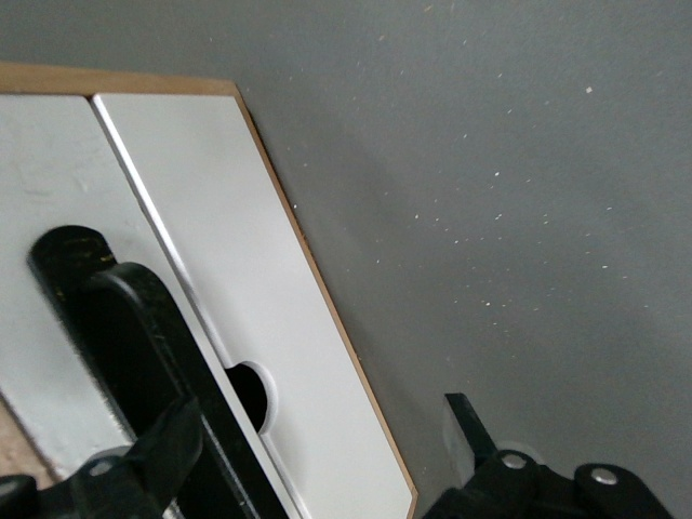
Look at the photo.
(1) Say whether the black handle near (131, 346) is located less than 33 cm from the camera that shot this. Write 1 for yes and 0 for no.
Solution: 1
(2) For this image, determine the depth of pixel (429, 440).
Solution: 32.4 cm or so.
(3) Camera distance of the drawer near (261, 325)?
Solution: I'd say 23.0 cm.
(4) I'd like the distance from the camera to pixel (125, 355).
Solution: Roughly 15.6 cm from the viewpoint.
